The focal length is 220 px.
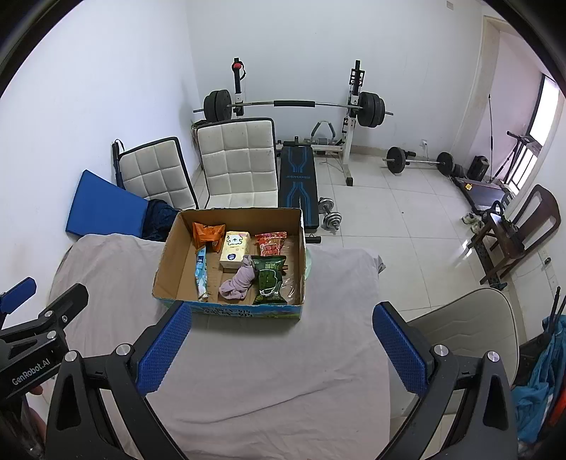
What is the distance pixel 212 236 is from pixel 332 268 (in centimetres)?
33.3

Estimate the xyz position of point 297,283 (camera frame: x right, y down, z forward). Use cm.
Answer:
(3.6, 11.1, 53.8)

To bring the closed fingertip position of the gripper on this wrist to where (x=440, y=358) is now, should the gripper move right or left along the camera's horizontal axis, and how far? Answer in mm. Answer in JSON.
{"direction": "right", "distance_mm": 61}

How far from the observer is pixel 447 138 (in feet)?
6.02

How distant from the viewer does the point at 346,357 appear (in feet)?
1.43

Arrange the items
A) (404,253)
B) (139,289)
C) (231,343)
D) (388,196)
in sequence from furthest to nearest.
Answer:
(388,196)
(404,253)
(139,289)
(231,343)

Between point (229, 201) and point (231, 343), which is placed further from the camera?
point (229, 201)

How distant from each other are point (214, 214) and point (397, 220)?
155.8 cm

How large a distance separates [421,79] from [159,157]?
7.642 feet

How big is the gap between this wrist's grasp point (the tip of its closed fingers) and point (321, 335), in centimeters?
39.7

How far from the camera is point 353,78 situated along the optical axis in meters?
1.36

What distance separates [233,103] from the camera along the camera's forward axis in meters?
1.58

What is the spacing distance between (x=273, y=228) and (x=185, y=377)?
452 millimetres

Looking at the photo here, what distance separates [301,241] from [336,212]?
1226mm

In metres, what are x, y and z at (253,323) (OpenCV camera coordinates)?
(-0.070, 0.198, 0.488)

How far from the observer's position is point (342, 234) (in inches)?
60.92

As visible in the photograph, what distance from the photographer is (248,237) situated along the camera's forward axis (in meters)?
0.60

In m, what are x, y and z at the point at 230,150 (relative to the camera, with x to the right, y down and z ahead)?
(-0.270, -0.456, 1.030)

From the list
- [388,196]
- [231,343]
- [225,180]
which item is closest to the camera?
[231,343]

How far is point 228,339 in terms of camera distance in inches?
18.21

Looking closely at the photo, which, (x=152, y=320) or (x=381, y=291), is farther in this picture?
(x=381, y=291)

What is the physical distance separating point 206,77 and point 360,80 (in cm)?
136.5

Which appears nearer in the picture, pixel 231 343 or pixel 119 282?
pixel 231 343

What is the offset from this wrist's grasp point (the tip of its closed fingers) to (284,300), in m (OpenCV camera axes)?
(0.002, 0.106, 0.366)

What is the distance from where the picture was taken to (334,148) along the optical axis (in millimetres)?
2037

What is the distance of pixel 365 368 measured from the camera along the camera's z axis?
0.42 metres

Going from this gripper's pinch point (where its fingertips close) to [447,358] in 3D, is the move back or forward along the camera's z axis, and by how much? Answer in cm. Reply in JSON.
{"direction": "back", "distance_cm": 7.1}
